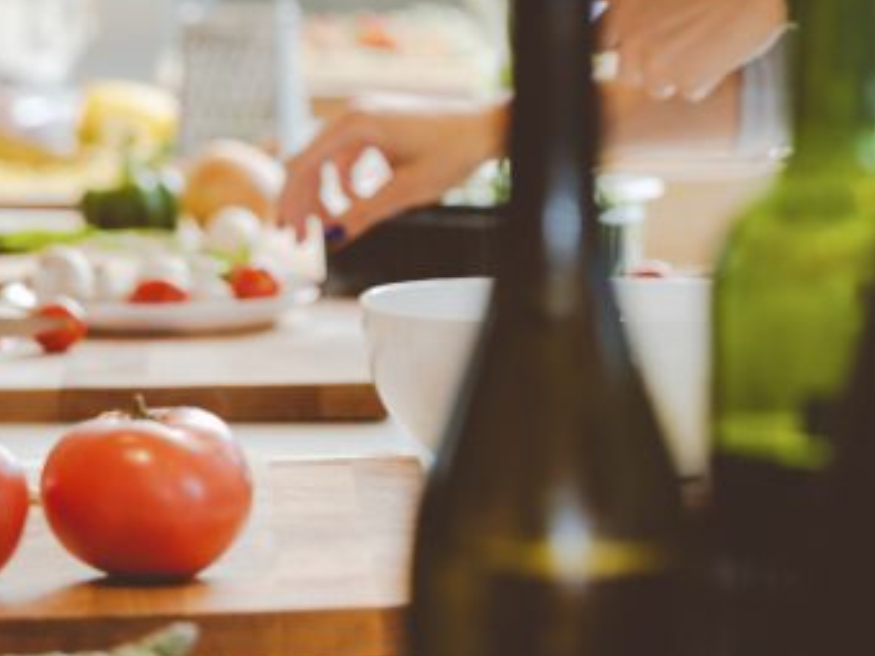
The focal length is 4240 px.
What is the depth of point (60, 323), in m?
2.990
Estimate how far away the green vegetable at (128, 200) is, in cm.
385.3
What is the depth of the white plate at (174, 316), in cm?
309.0
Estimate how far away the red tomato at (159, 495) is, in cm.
212.5
